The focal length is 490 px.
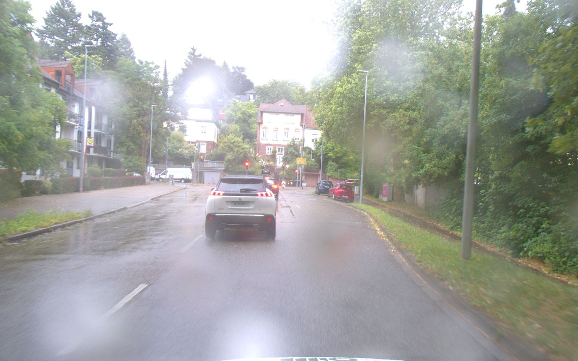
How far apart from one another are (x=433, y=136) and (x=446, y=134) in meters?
2.45

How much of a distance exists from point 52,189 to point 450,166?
22739mm

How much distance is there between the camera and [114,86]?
2307 inches

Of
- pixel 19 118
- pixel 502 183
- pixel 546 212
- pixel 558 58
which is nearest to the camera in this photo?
pixel 558 58

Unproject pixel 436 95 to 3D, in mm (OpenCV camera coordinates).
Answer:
(8513, -4638, 28932)

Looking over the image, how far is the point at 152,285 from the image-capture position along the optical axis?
265 inches

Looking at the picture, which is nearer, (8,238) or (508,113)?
(8,238)

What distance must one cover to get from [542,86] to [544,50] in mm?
854

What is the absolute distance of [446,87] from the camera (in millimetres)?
29274

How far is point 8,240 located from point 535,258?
681 inches

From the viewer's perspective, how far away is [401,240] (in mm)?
11689

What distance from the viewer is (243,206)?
446 inches

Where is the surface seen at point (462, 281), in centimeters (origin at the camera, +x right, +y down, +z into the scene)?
(228, 134, 655)

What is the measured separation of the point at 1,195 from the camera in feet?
63.4

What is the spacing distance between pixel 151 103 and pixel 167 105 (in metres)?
1.91

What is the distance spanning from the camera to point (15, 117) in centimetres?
1868

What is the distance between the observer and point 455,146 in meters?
30.1

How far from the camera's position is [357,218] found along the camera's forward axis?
20272 millimetres

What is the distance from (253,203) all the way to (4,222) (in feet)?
21.3

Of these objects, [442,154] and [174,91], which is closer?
[442,154]

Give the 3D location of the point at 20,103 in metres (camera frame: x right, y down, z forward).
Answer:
(-10.86, -2.81, 19.31)

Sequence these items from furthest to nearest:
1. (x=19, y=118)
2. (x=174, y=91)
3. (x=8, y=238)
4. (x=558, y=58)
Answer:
1. (x=174, y=91)
2. (x=19, y=118)
3. (x=8, y=238)
4. (x=558, y=58)

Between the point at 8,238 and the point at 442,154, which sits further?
the point at 442,154
